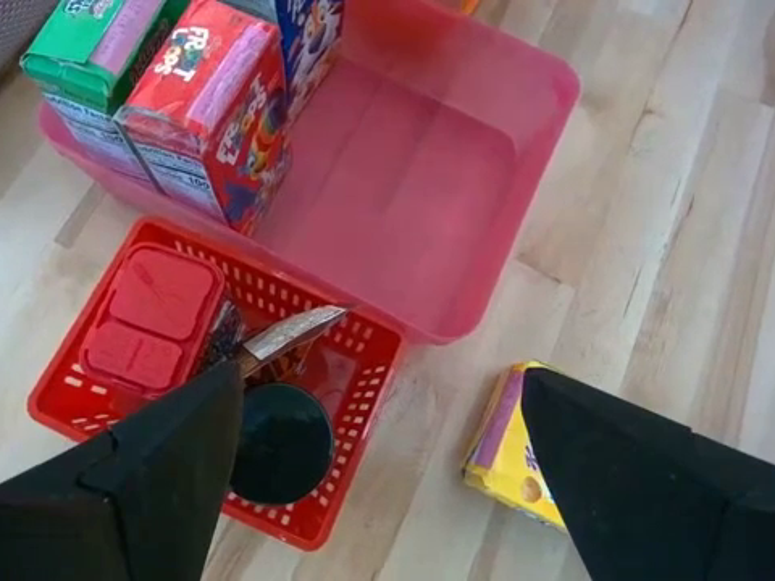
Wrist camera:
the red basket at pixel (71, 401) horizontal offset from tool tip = 13.9 cm to the left
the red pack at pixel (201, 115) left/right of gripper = left
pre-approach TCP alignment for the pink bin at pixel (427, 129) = 5.1 cm to the right, 4.0 cm up
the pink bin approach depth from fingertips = 27.9 cm
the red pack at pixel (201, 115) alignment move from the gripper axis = 6.5 cm to the left, 5.2 cm up
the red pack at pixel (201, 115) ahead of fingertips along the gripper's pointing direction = 12.4 cm
